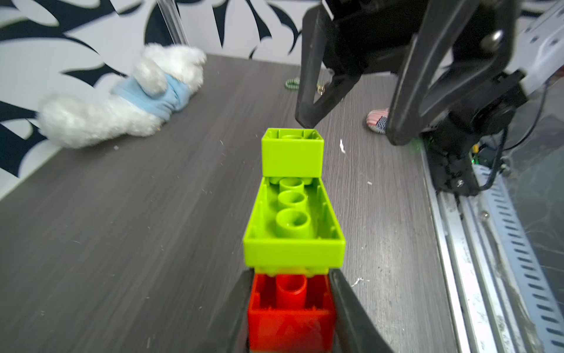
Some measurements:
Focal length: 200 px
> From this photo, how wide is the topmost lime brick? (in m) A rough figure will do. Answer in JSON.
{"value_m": 0.03}
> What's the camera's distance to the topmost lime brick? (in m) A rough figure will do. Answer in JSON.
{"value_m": 0.09}
